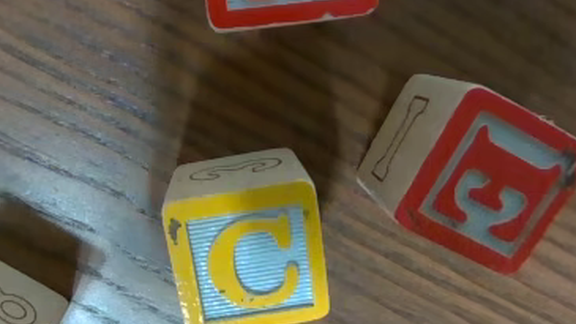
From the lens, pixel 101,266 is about 5 in away.
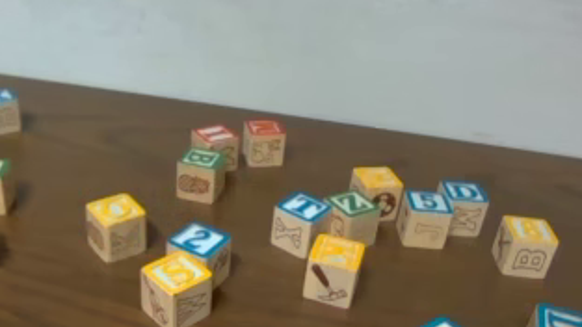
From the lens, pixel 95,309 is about 13 in away.
